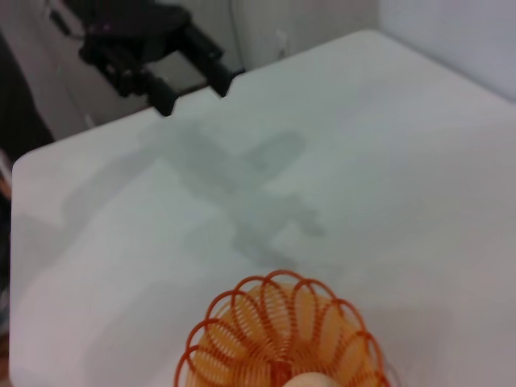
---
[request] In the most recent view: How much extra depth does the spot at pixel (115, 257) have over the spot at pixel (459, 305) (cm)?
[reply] 11.2cm
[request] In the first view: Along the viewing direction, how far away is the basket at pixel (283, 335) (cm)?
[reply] 37.0cm
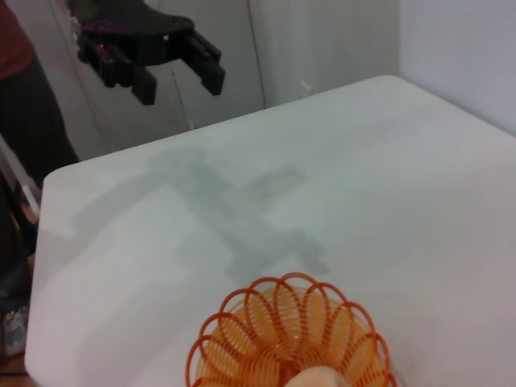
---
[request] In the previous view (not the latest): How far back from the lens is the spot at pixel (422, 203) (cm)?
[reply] 50.2cm
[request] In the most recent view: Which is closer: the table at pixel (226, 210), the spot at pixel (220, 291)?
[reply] The spot at pixel (220, 291)
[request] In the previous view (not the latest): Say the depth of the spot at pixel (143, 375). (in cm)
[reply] 40.2cm
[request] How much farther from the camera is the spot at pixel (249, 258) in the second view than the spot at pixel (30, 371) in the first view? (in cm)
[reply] 9.3cm
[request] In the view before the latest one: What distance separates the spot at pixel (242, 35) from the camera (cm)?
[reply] 207.6cm
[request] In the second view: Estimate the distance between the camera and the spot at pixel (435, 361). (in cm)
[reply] 38.5cm
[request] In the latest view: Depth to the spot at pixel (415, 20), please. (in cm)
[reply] 77.9cm
